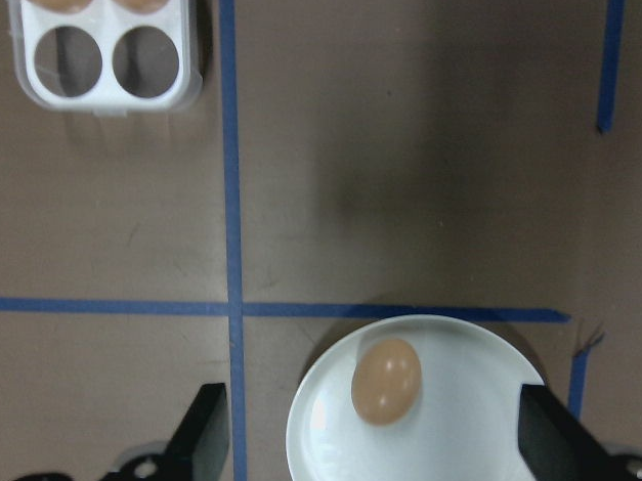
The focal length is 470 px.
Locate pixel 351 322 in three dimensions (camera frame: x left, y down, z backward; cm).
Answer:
(-2.2, 5.8, -33.2)

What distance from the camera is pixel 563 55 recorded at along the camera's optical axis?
0.29m

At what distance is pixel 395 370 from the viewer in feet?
1.03

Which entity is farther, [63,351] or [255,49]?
[63,351]

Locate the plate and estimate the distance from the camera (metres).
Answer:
(454, 446), 0.337 metres

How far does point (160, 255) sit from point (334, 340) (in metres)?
0.14

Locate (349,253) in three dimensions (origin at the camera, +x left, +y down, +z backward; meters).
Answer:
(-0.020, 0.009, -0.323)

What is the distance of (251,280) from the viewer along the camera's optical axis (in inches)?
12.98

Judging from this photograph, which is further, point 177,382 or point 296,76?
point 177,382

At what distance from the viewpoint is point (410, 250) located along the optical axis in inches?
12.62

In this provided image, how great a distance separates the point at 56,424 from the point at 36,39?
0.27 m

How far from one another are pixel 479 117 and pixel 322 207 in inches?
4.60

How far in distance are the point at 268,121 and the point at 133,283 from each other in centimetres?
14.8

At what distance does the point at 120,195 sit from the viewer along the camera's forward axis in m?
0.32

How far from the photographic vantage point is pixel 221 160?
0.32 meters

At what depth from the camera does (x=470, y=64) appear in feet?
0.98

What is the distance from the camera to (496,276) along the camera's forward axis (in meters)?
0.32
